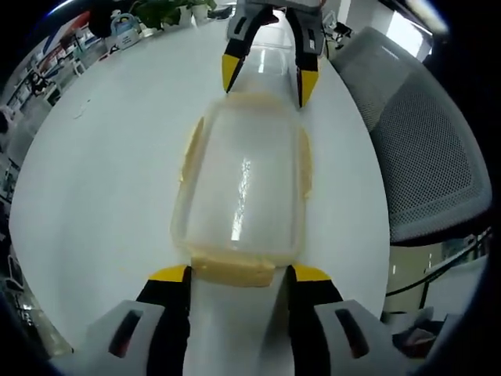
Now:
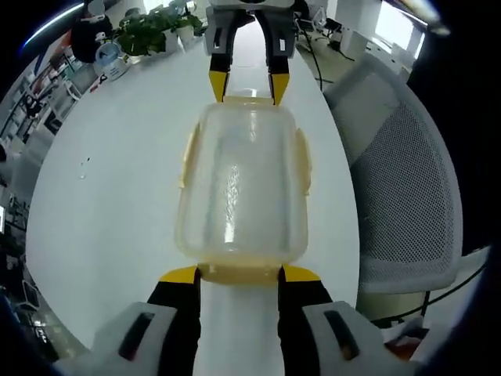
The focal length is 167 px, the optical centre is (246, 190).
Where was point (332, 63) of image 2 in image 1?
hidden
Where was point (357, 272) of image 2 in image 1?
[387, 208]
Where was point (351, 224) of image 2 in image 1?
[370, 151]
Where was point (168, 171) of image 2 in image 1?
[169, 91]
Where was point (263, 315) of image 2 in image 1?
[269, 253]
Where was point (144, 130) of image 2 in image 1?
[151, 70]
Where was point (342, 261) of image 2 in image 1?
[369, 187]
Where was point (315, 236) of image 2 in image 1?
[334, 152]
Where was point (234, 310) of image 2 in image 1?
[223, 241]
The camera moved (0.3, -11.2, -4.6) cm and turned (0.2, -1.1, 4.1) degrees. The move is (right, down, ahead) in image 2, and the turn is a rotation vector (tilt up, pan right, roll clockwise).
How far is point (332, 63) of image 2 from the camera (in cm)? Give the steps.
In image 1: hidden, so can't triangulate
Depth ~ 191.0 cm
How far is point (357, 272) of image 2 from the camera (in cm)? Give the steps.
In image 1: (387, 208)
Lens distortion: too large to triangulate
Depth ~ 17.9 cm
